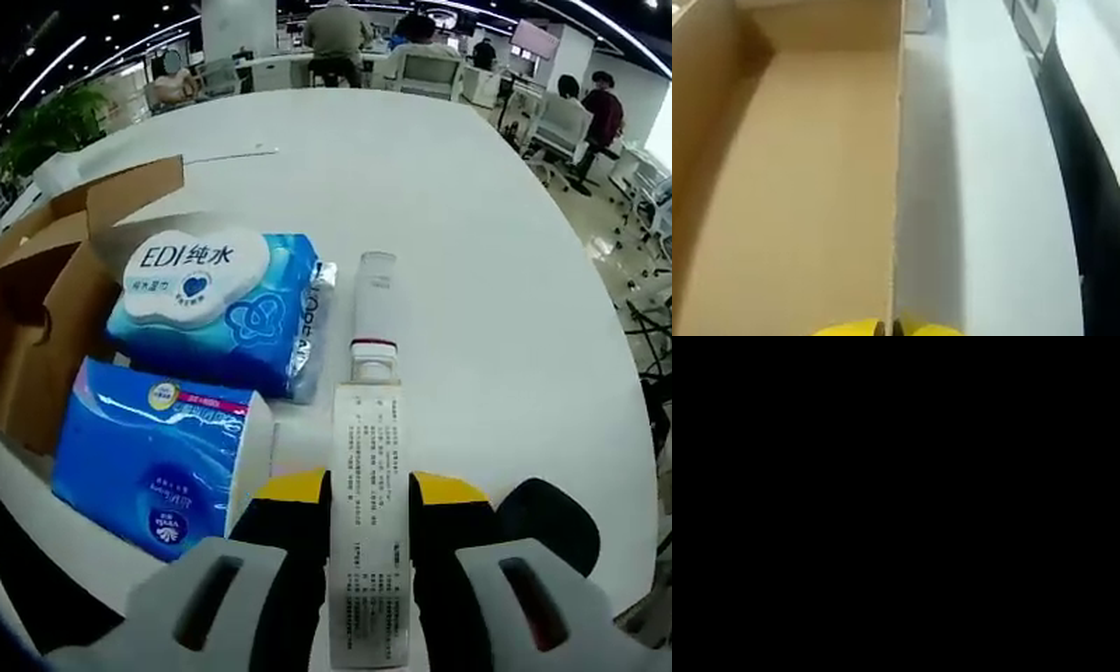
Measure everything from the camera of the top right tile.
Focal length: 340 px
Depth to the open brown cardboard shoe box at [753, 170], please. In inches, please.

7.9in

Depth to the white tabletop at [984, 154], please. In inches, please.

8.5in

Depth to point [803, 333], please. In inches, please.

5.7in

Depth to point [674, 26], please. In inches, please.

6.7in

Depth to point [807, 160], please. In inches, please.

8.0in

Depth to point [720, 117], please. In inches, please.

8.9in

